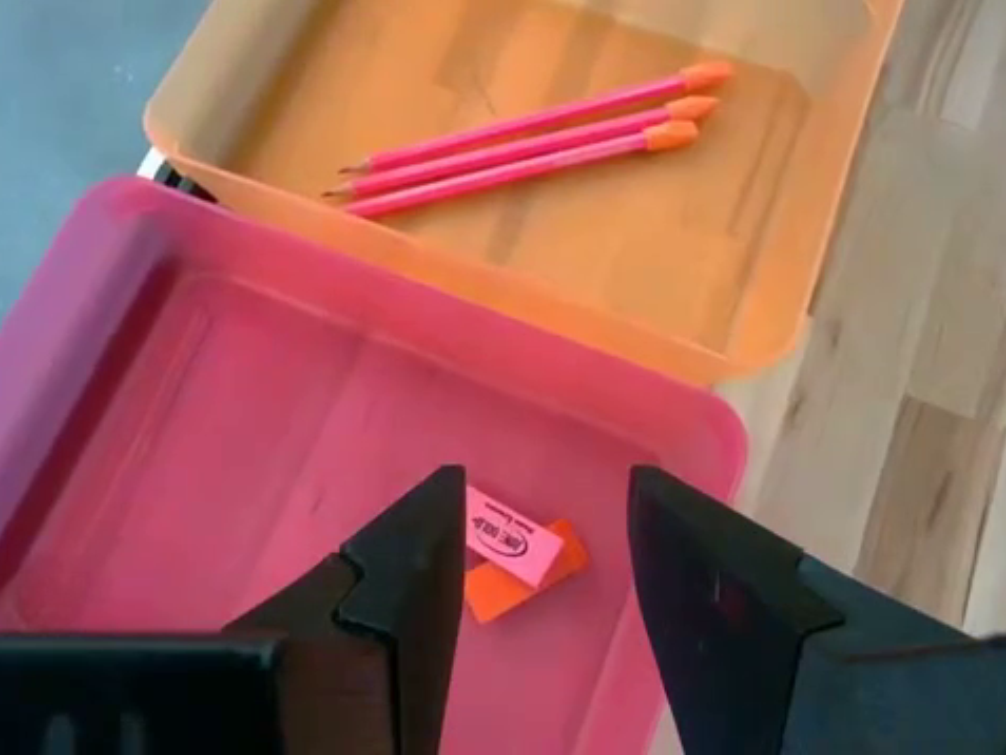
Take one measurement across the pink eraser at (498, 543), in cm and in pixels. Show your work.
Physical span ≈ 2.1 cm
Edges: (489, 560), (517, 513)
Span in the image = √((517 - 489)² + (560 - 513)²) = 55 px
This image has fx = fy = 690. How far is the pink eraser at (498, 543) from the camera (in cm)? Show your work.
Distance = focal length · physical span / span in the image = 690 · 2.1 / 55 = 26.3 cm
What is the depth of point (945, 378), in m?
0.286
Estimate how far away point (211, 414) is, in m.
0.294
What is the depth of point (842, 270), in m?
0.300
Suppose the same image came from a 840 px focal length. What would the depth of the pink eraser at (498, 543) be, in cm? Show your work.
Distance = focal length · physical span / span in the image = 840 · 2.1 / 55 = 32.1 cm
